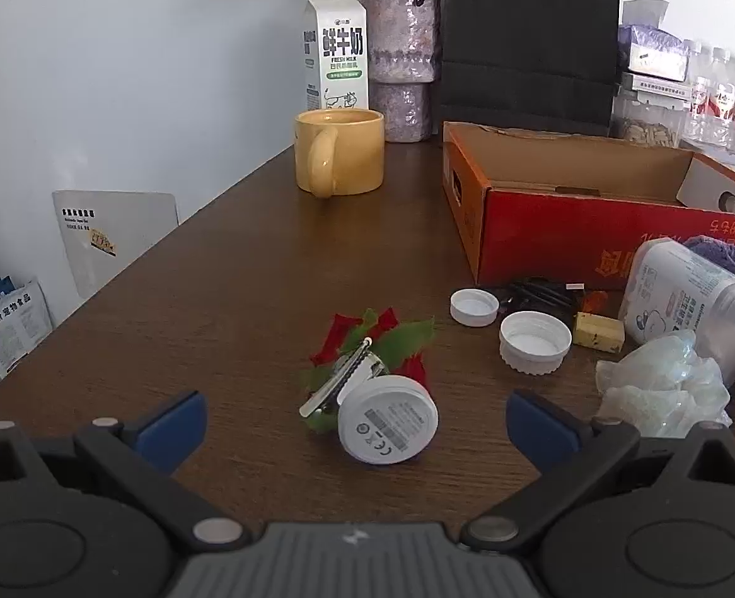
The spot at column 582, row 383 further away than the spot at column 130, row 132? no
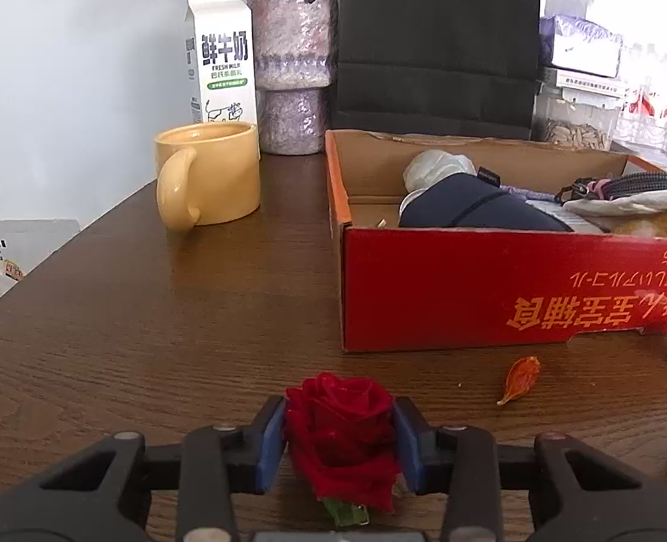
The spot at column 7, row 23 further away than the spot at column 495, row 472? yes
